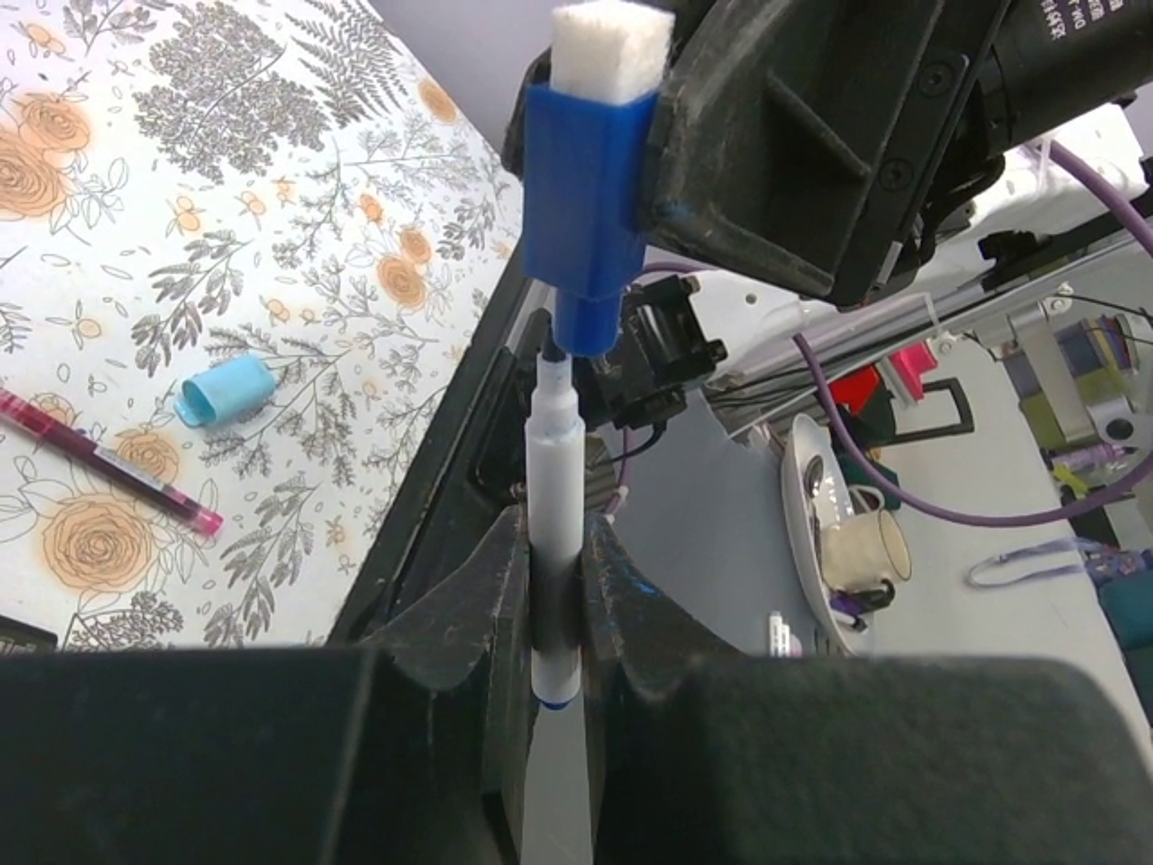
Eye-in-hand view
Measure the light blue cap at (238, 386) for me, longest side.
4.5cm
What does the light blue cap at (238, 386) measure across?
2.5cm
What is the distance between the camera and the light blue cap at (238, 386)?
33.4cm
